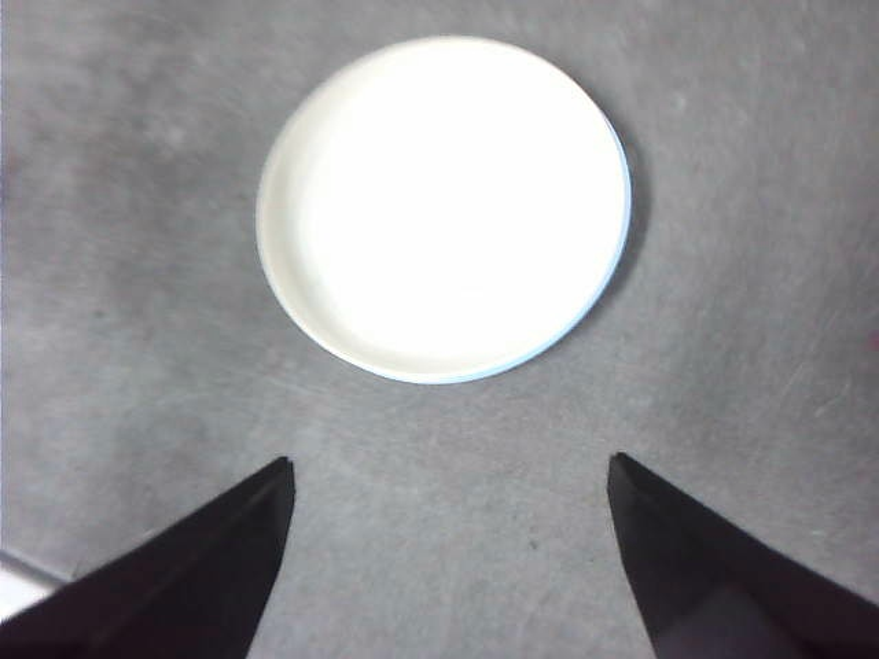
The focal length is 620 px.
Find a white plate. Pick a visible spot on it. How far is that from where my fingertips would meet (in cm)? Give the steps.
Where the fingertips would meet: pixel (455, 476), depth ≈ 12.3 cm
White plate: pixel (444, 199), depth ≈ 36.7 cm
Ahead = object depth - fingertip depth = 36.7 - 12.3 = 24.4 cm
Right of the fingertips ≈ -0.5 cm
Down from the fingertips ≈ -10.6 cm
Total distance = √(ahead² + right² + down²) = √(24.4² + (-0.5)² + (-10.6)²) = 26.6 cm
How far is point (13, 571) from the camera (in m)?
0.37
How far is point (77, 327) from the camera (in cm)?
40.9
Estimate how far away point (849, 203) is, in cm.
31.9
